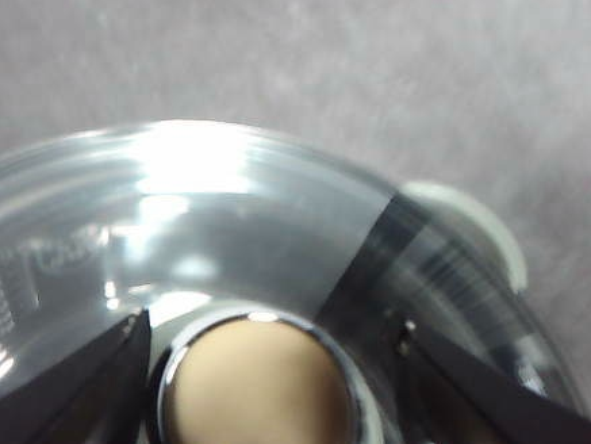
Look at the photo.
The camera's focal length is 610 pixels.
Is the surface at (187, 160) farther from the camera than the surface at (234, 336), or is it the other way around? the surface at (187, 160)
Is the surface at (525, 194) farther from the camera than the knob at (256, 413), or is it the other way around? the surface at (525, 194)
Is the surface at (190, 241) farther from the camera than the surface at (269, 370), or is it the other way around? the surface at (190, 241)
